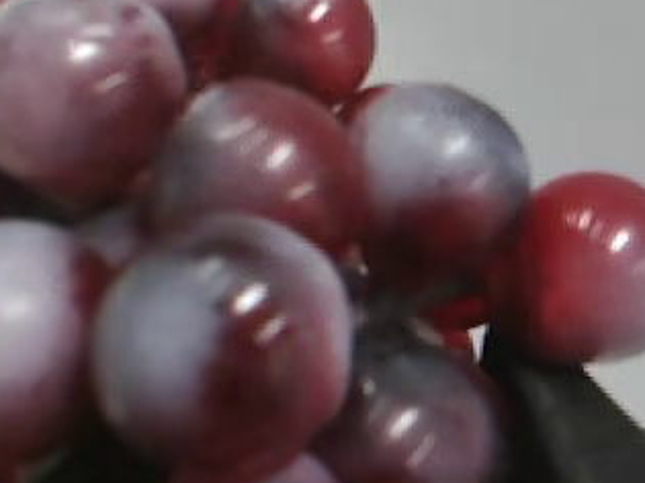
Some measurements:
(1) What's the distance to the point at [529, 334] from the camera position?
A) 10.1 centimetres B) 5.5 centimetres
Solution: A
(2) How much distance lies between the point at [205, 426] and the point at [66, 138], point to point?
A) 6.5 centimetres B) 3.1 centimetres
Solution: B
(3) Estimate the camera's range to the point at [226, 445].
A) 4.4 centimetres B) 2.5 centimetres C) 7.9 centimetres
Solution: C
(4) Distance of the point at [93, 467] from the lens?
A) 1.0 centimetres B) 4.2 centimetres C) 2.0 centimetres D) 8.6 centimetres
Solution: D
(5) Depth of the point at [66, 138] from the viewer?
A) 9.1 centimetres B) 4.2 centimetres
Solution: A
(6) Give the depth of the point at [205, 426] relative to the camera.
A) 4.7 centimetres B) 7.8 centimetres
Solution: B
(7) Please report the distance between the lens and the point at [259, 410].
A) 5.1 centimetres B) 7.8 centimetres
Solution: B
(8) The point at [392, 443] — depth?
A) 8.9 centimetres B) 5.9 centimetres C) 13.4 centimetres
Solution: A
